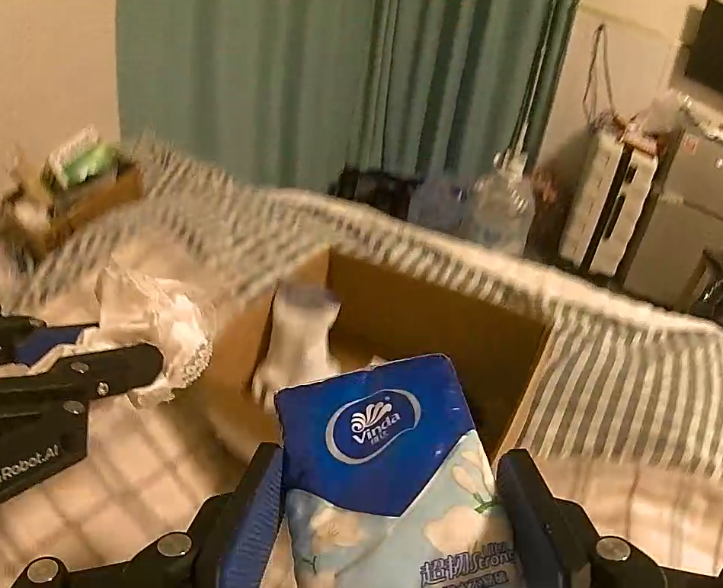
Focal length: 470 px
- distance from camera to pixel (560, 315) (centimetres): 53
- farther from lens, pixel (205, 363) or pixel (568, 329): pixel (568, 329)
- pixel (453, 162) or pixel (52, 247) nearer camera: pixel (52, 247)
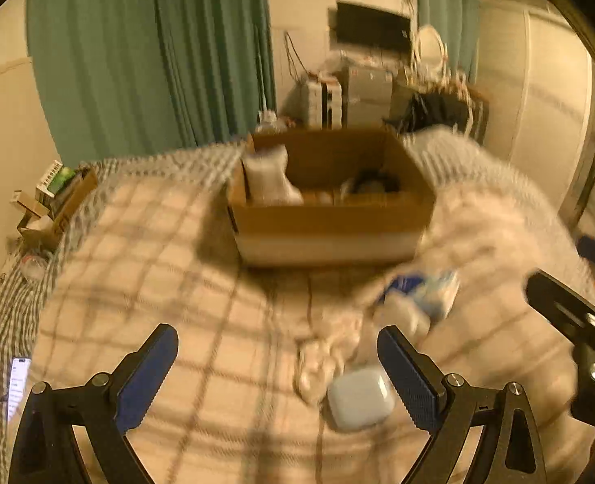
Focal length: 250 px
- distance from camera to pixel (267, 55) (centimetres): 170
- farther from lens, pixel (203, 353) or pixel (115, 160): pixel (115, 160)
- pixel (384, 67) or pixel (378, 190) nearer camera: pixel (378, 190)
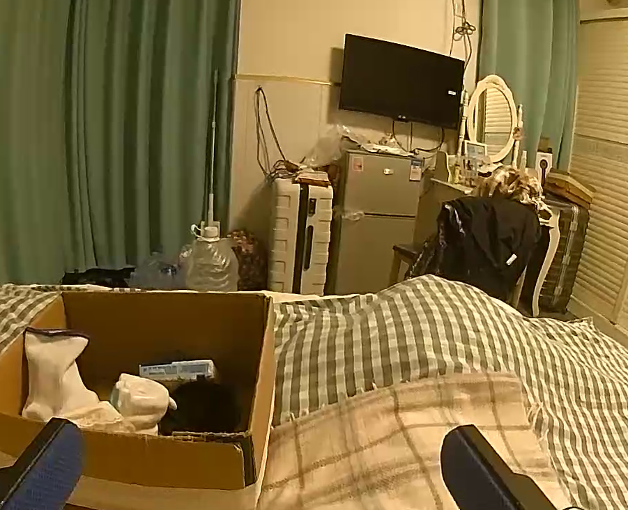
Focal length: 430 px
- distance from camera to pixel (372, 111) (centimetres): 226
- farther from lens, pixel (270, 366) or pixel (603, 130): pixel (603, 130)
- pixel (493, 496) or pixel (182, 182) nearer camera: pixel (493, 496)
